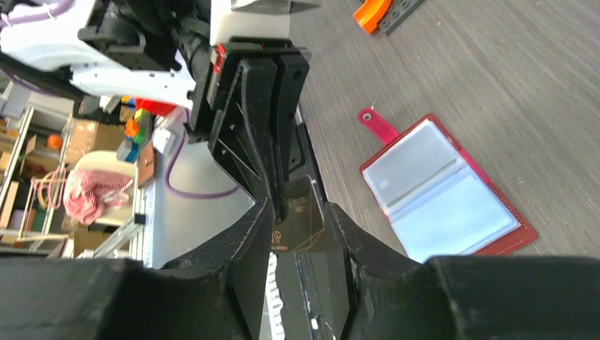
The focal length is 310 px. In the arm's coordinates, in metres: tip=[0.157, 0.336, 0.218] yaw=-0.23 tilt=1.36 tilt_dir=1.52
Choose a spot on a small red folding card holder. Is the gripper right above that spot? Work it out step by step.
Small red folding card holder: at (521, 236)
Where the gripper would land: (434, 253)
Gap right in the image ~ 0.073 m
Gap up in the image ~ 0.007 m
Image right, in the arm's axes = (cos(yaw), sin(yaw)) = (cos(-0.23), sin(-0.23)) = (0.974, -0.228)
Image up, in the arm's axes = (-sin(yaw), cos(yaw)) = (0.228, 0.974)
Move = gap right * image right + gap up * image up = 0.073 * (0.974, -0.228) + 0.007 * (0.228, 0.974) = (0.073, -0.010) m
Target = tip + move = (0.157, 0.336) + (0.073, -0.010) = (0.230, 0.326) m
Distance to move = sqrt(0.073**2 + (-0.010)**2) = 0.074 m
Lined up (within 0.02 m)? 0.074 >= 0.02, so no
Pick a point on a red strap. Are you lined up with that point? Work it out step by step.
Red strap: at (369, 118)
Where the gripper would land: (434, 253)
Gap right in the image ~ -0.039 m
Gap up in the image ~ 0.155 m
Image right, in the arm's axes = (cos(yaw), sin(yaw)) = (cos(-0.23), sin(-0.23)) = (0.974, -0.228)
Image up, in the arm's axes = (-sin(yaw), cos(yaw)) = (0.228, 0.974)
Move = gap right * image right + gap up * image up = -0.039 * (0.974, -0.228) + 0.155 * (0.228, 0.974) = (-0.003, 0.160) m
Target = tip + move = (0.157, 0.336) + (-0.003, 0.160) = (0.154, 0.496) m
Distance to move = sqrt((-0.003)**2 + 0.160**2) = 0.160 m
Lined up (within 0.02 m)? 0.160 >= 0.02, so no
